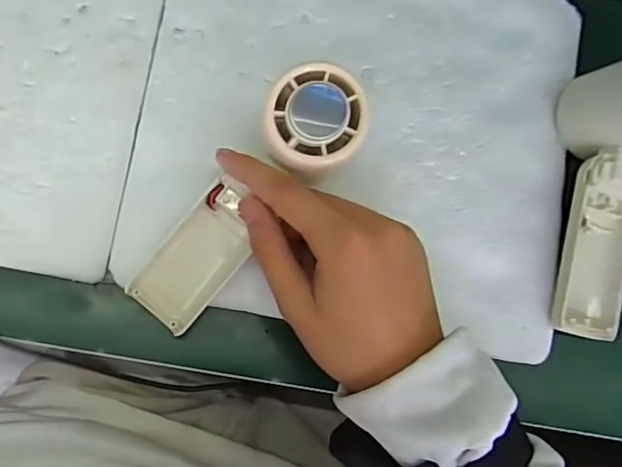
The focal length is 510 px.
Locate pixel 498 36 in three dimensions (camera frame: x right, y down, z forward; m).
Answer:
(0.116, -0.127, 0.386)

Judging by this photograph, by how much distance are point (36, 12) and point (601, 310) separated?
1.299ft

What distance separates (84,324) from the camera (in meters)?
0.289

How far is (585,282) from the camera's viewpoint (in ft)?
1.155

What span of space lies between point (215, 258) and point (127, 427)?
169 mm

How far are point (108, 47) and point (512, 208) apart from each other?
0.903ft

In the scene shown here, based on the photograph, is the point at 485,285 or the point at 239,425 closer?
the point at 485,285

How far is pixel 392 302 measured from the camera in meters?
0.263

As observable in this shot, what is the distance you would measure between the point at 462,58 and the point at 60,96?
261 millimetres

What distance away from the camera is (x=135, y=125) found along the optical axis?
0.317 meters

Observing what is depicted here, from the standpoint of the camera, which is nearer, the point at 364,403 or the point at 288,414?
the point at 364,403

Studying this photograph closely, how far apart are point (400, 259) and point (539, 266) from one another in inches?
4.96

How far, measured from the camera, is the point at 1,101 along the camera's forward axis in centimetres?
29.6

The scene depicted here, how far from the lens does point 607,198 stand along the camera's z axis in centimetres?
35.8

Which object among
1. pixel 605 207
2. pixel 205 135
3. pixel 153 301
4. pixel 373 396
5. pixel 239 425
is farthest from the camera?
pixel 239 425

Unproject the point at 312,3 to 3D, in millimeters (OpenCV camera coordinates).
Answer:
(-4, -149, 360)

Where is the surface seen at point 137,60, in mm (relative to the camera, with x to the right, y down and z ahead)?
(-113, -111, 326)

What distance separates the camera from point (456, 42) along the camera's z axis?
379 mm

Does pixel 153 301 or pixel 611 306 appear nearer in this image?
pixel 153 301

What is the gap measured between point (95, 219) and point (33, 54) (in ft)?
0.374

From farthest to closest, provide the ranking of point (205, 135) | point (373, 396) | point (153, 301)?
point (205, 135)
point (153, 301)
point (373, 396)

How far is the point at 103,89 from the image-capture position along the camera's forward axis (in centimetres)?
31.5

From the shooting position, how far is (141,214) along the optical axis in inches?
12.01
